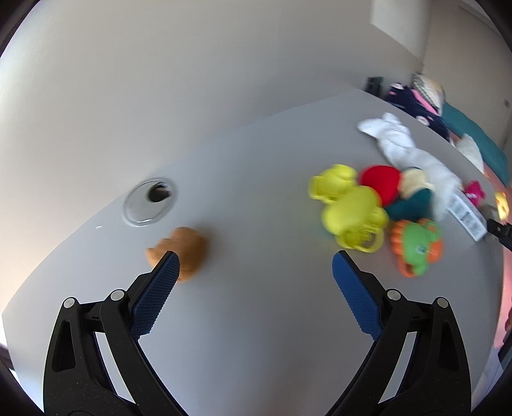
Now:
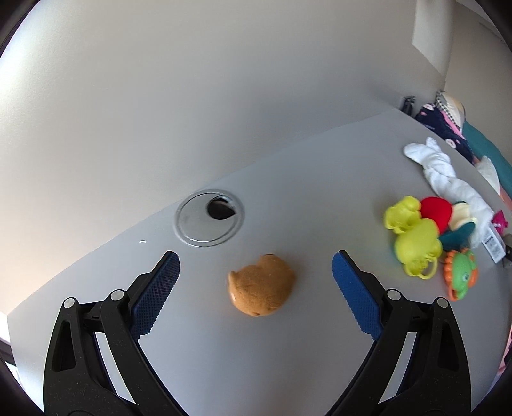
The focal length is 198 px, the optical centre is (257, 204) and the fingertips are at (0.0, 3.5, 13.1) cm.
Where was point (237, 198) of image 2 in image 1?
[174, 183]
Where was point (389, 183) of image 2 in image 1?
[336, 158]
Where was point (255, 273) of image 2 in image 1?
[167, 245]
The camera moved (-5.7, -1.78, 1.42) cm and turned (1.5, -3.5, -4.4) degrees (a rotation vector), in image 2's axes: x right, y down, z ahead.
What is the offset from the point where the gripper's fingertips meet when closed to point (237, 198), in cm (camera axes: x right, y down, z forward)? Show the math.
In image 1: (174, 183)
Lens distortion: too large to triangulate
Estimated depth ≈ 19.1 cm
Right of the camera = (x − centre x) × depth ÷ focal length = (237 − 257) × 19.1 ÷ 198 = -1.9 cm
Down from the camera = (y − centre y) × depth ÷ focal length = (198 − 204) × 19.1 ÷ 198 = -0.6 cm
From the fingertips = (right, down, depth) − fingertips = (-1.9, -0.6, 19.1) − (0.0, 3.5, 13.1) = (-1.9, -4.1, 6.0) cm
If I closed now, would that point be between the fingertips? no
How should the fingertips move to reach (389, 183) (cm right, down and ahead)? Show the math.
In image 1: (336, 158)
Lens distortion: too large to triangulate
Estimated depth ≈ 21.0 cm
Right of the camera ≈ 16.9 cm
Down from the camera ≈ -2.7 cm
From the fingertips = (right, down, depth) − fingertips = (16.9, -2.7, 21.0) − (0.0, 3.5, 13.1) = (16.9, -6.2, 7.9) cm
If I closed now, would that point be between the fingertips? no
